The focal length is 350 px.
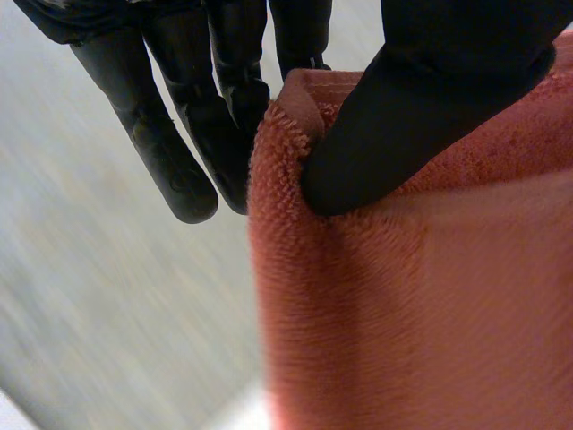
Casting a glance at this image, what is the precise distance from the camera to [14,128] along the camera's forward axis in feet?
1.786

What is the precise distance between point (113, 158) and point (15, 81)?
19.0 centimetres

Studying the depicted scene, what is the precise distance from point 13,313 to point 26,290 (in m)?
0.038

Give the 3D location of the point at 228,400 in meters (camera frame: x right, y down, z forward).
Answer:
(-0.095, 0.297, 0.568)

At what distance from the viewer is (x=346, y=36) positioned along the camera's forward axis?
0.633 meters

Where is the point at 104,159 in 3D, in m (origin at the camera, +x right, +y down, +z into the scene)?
(-0.294, -0.095, 0.561)

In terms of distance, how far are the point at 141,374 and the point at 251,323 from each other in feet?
0.619

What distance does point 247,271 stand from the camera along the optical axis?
585 millimetres

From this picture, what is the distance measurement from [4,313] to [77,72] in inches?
15.49

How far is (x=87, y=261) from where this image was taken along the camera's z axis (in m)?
0.549

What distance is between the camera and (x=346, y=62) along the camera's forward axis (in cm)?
63.0

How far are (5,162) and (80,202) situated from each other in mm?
125

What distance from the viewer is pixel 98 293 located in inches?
21.60

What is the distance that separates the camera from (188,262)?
572 mm

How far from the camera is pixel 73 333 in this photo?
0.540 m

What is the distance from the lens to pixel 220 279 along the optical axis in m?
0.577

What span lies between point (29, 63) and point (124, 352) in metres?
0.483

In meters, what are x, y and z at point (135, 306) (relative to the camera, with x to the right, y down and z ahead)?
(-0.241, 0.141, 0.556)
